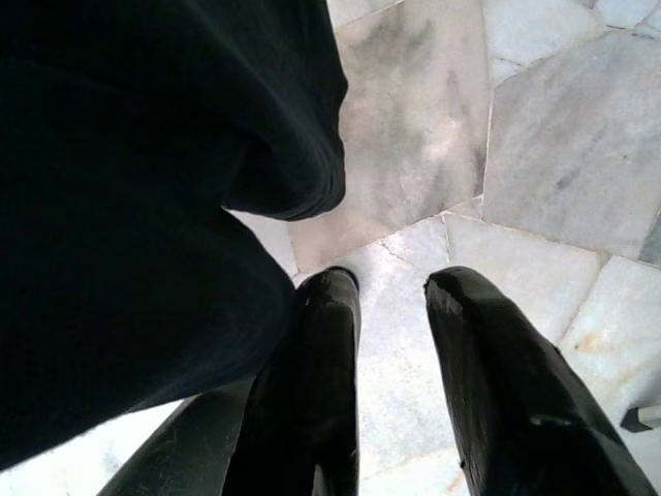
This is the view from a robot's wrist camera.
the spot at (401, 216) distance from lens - 64.4 cm
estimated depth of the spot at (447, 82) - 63.5 cm
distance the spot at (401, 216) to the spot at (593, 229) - 29.7 cm
